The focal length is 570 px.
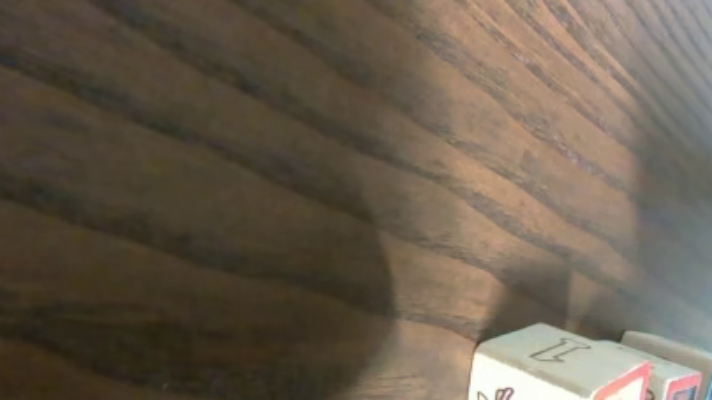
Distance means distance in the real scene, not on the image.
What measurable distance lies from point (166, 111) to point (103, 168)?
1.1 centimetres

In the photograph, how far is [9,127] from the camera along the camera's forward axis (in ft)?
0.22

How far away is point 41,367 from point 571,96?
0.12m

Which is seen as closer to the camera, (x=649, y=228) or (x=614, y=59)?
(x=614, y=59)

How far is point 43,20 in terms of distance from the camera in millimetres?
67

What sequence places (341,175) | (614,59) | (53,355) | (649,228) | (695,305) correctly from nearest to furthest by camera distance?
1. (53,355)
2. (341,175)
3. (614,59)
4. (649,228)
5. (695,305)

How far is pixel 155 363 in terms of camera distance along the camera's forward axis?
80mm

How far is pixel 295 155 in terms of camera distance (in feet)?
0.30

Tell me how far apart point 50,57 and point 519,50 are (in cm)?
8.9

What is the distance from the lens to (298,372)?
9.7 centimetres

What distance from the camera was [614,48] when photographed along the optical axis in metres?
0.15

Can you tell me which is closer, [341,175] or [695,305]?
[341,175]

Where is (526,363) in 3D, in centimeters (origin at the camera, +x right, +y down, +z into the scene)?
(3.7, 3.6, 11.9)

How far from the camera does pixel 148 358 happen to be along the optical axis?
0.261 feet

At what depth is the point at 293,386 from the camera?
9.7 centimetres

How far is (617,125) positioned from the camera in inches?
6.21

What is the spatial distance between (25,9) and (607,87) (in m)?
0.13

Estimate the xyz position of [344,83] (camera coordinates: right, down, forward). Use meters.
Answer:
(-0.002, -0.019, 0.094)

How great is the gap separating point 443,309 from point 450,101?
43 mm

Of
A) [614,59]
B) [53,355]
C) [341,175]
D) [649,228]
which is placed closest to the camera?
[53,355]

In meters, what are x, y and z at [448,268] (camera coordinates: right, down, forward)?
(0.020, 0.014, 0.118)

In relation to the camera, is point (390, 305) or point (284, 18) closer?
point (284, 18)
